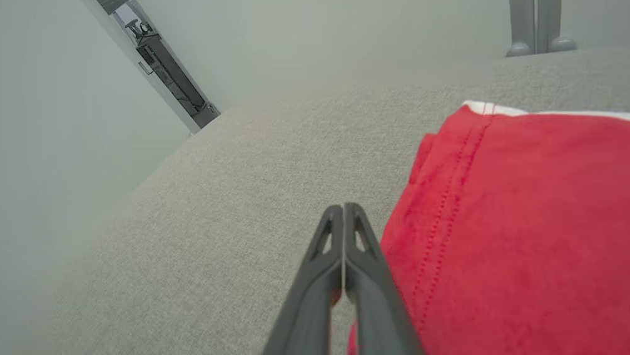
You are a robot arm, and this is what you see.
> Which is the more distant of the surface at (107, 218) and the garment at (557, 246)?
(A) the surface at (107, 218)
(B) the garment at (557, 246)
(A)
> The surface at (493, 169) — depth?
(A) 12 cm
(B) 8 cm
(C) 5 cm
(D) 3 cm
(A)
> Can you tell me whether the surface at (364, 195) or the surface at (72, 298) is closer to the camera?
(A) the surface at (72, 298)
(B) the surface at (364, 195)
(B)
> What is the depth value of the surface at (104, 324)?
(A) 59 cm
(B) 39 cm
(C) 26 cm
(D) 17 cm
(C)
